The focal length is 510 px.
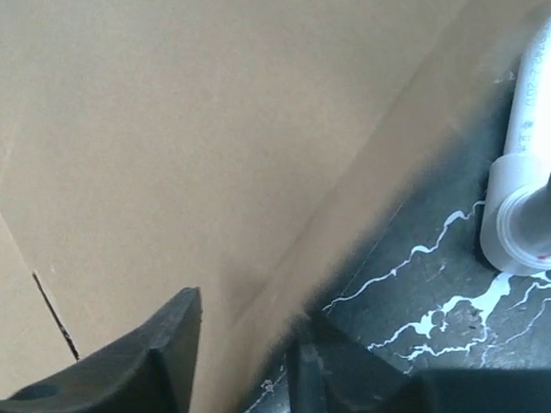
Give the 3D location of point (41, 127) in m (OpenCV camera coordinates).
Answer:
(-0.137, -0.046, 0.298)

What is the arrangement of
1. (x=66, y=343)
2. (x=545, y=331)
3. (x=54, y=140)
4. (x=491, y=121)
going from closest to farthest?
(x=545, y=331), (x=491, y=121), (x=66, y=343), (x=54, y=140)

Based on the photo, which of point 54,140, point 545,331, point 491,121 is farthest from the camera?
point 54,140

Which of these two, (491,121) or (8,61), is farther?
(8,61)

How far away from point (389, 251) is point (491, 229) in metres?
0.05

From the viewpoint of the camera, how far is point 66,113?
29.6cm

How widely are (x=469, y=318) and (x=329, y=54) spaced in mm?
146

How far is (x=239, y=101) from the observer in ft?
0.88

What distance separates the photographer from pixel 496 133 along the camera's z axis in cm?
25.0

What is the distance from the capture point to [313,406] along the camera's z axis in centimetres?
6.1

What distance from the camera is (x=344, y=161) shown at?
0.837 feet

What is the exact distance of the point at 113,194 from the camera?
0.28 meters

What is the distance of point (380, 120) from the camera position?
25.5cm

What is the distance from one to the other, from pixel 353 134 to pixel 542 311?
0.12m

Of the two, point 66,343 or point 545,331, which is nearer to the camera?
point 545,331

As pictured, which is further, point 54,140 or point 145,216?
point 54,140

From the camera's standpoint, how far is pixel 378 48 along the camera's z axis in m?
0.26

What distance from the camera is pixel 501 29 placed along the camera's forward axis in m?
0.25

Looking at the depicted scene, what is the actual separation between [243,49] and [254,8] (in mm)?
23

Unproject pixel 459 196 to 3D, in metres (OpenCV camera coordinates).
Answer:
(0.089, -0.005, 0.248)

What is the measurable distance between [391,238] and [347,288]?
33 millimetres

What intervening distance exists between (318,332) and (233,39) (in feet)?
0.69

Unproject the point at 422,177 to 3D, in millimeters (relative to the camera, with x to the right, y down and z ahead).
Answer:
(72, -14, 254)
